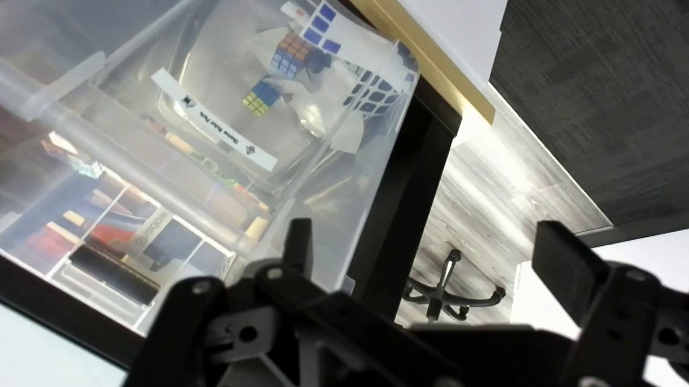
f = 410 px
Relative to the camera, the storage box near (220, 68) sits at a depth of 12.6 in.
The point at (632, 27) sits 45.4 in from the camera.
Along the camera's viewing axis, the point at (622, 304) is 3.8 in out.
The camera depth at the point at (576, 253) is 5.2 in.
The direct distance between the point at (439, 251) and the storage box near (220, 68) works out to 83.3 in.
The z-distance from the camera to the point at (535, 66) is 52.5 in.
